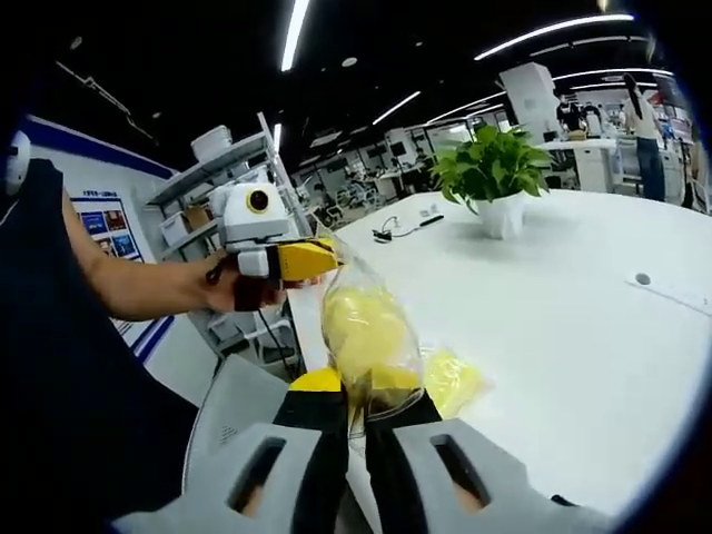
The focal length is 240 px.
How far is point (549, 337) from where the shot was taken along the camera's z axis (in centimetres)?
26.1

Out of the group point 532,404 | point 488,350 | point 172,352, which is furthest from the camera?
point 172,352

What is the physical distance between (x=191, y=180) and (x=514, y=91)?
5893mm

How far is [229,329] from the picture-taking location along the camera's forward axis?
86.26 inches

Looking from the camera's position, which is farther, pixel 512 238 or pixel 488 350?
pixel 512 238

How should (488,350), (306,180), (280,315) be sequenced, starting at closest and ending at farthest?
(488,350), (280,315), (306,180)

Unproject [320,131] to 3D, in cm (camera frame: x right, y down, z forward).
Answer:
(-85.5, -302.1, 479.5)

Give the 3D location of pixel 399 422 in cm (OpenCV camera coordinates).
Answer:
(1.4, 5.5, 6.5)

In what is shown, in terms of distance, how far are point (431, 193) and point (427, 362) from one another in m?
1.497

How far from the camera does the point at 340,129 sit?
5.084 m

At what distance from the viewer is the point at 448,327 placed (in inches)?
15.69

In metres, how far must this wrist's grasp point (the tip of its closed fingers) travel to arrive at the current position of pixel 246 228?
0.179

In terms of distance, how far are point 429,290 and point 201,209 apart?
2.054 meters

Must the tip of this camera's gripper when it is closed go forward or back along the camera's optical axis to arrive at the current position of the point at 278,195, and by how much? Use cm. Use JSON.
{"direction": "forward", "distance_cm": 11.8}

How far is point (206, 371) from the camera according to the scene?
176.3 centimetres

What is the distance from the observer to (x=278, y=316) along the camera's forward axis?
110.0 centimetres

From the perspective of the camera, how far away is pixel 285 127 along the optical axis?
3.914m

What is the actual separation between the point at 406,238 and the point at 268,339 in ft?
2.850

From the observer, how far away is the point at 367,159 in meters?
5.448

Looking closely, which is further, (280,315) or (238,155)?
(238,155)

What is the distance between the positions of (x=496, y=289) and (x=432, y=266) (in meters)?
0.227

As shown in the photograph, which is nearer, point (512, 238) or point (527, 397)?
point (527, 397)

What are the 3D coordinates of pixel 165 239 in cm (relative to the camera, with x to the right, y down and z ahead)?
(-175.9, -20.4, 159.9)

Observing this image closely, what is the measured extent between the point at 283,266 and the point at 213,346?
2591mm

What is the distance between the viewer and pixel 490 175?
19.97 inches

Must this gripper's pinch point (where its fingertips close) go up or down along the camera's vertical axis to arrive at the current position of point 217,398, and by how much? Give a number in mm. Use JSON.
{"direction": "down", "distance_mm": 122}

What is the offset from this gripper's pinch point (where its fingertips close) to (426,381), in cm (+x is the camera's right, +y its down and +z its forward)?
(7.9, 10.2, 14.4)
